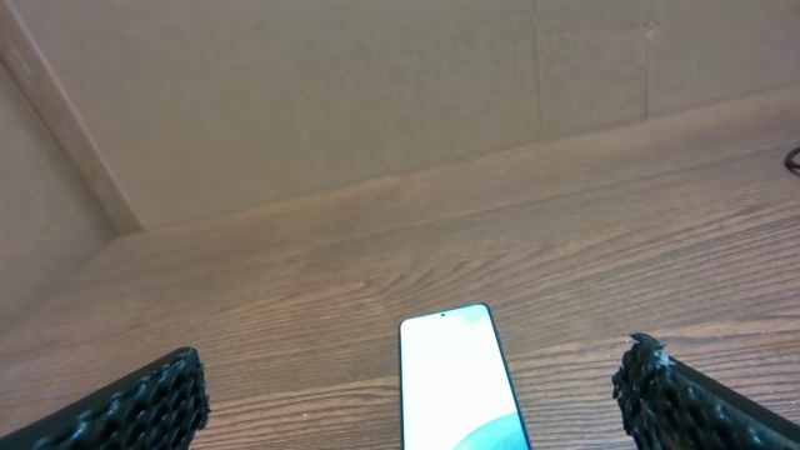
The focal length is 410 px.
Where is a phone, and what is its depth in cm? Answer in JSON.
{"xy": [463, 416], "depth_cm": 25.1}
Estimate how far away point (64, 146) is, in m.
0.616
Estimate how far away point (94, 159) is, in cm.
62.5
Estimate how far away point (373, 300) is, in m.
0.381
